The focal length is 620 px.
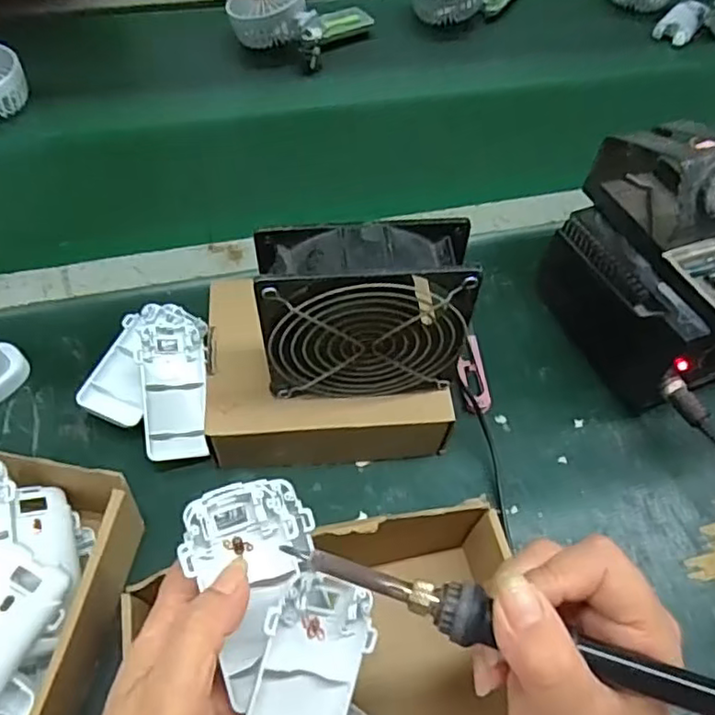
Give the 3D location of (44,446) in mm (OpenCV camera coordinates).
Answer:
(-219, 62, 433)

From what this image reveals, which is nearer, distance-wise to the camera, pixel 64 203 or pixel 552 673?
pixel 552 673

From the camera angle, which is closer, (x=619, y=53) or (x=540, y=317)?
(x=540, y=317)

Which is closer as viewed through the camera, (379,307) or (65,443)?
(379,307)

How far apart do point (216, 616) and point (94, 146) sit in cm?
52.5

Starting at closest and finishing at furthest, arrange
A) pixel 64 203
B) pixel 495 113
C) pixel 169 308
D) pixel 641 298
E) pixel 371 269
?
pixel 371 269, pixel 641 298, pixel 169 308, pixel 64 203, pixel 495 113

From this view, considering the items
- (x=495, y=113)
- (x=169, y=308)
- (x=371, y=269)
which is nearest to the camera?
(x=371, y=269)

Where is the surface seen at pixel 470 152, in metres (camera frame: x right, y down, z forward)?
(0.132, -0.240, 0.723)

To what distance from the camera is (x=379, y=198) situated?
2.328ft

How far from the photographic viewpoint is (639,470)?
0.452 meters

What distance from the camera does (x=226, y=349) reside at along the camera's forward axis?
424mm

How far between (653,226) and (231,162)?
40.6cm

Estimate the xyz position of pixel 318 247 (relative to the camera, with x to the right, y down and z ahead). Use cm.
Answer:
(-2.1, -5.9, 33.4)

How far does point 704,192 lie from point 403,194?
1.204 ft

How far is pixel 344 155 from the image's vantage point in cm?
68.6

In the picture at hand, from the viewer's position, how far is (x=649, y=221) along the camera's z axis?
473 mm

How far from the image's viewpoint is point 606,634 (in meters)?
0.237

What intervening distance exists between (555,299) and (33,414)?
418 mm

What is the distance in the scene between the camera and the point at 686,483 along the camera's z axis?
0.454 meters

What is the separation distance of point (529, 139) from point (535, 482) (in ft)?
1.459

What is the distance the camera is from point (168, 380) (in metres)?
0.438

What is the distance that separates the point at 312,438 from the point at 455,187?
0.420 m

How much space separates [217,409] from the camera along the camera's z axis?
40.1cm
